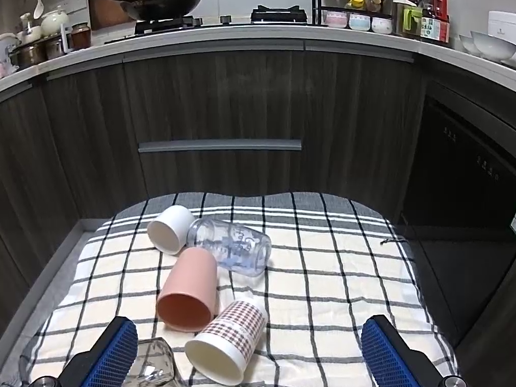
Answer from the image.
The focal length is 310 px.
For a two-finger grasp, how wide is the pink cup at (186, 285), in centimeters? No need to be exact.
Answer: 7
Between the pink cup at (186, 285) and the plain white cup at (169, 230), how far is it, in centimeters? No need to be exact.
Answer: 15
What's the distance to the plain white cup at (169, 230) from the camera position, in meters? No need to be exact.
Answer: 0.50
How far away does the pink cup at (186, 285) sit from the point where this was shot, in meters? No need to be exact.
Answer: 0.38
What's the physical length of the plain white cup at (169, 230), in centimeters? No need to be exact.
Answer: 9
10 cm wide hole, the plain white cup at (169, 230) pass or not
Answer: Yes
